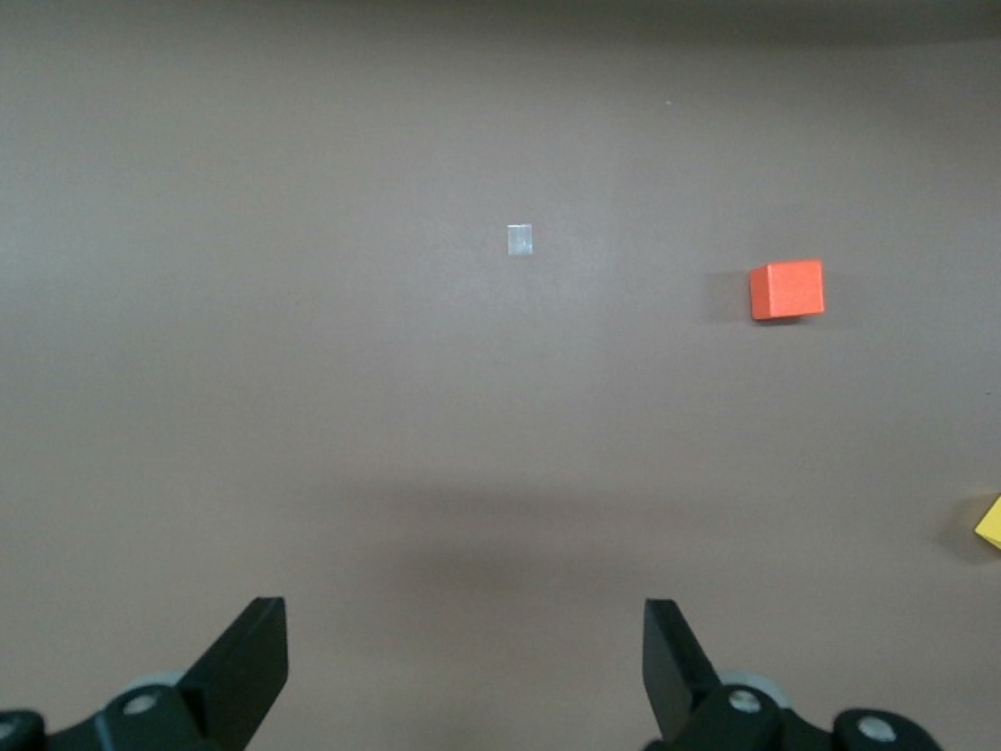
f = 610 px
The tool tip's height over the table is 45.0 centimeters.
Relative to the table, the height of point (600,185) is 0.0 centimeters.
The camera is 61.0 centimeters above the table.
